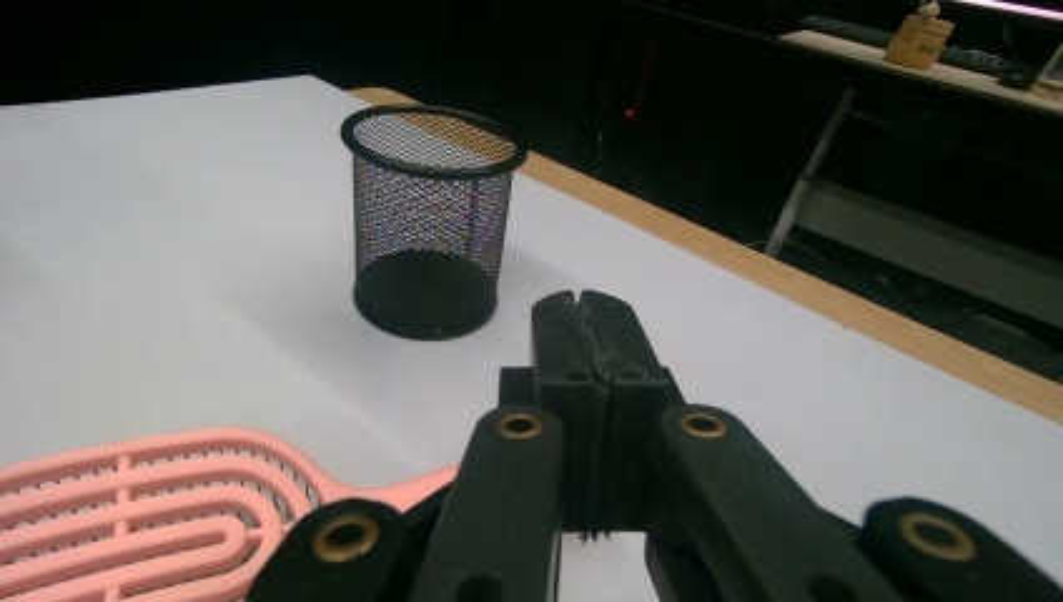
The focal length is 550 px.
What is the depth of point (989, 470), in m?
0.280
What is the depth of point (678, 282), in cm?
38.5
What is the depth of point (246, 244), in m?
0.336
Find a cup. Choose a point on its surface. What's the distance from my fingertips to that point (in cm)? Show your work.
Where the fingertips would meet: pixel (573, 332), depth ≈ 11.2 cm
Cup: pixel (429, 279), depth ≈ 27.4 cm
Ahead = object depth − fingertip depth = 27.4 − 11.2 = 16.2 cm
Right of the fingertips ≈ -5.9 cm
Down from the fingertips ≈ -1.7 cm
Straight-line distance = √(ahead² + right² + down²) = √(16.2² + (-5.9)² + (-1.7)²) = 17.3 cm
